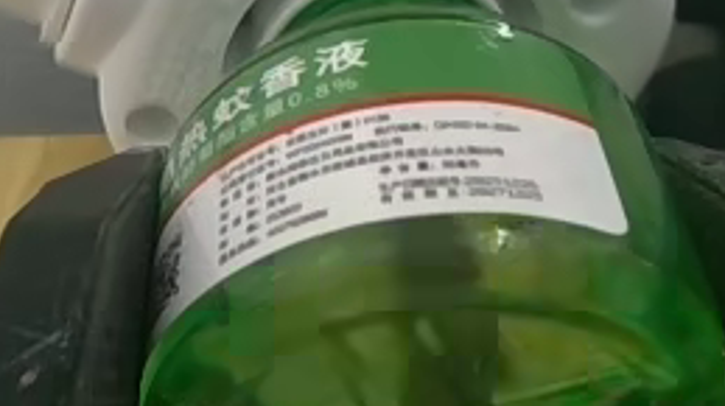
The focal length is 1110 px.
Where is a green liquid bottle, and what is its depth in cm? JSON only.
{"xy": [440, 365], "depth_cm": 7.0}
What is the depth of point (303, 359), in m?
0.07
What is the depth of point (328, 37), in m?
0.08
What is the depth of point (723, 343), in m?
0.07
